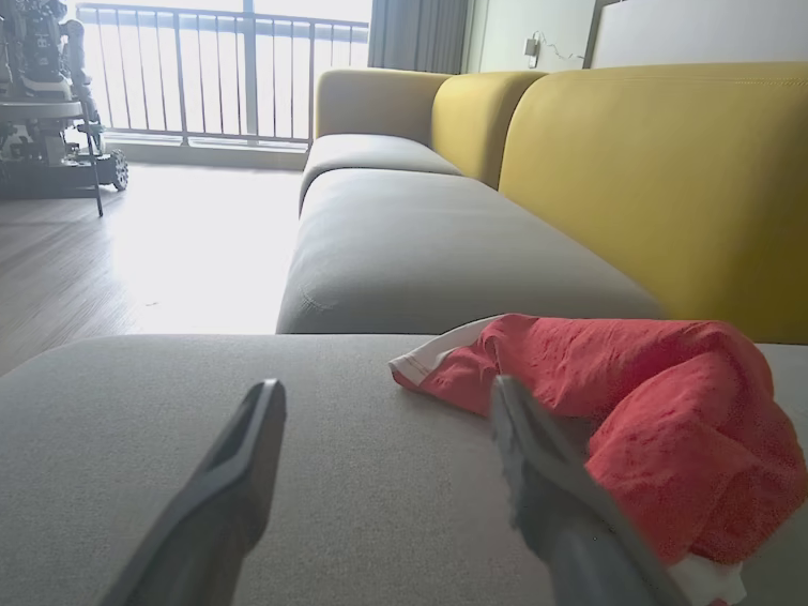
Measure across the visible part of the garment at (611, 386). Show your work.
Real size ≈ 21.1 cm
Edges: (507, 315), (793, 510)
Size in pixels = sqrt((793 - 507)^2 + (510 - 315)^2) = 346 px
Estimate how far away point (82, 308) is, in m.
1.357
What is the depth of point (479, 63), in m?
2.755
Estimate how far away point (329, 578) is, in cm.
25.2
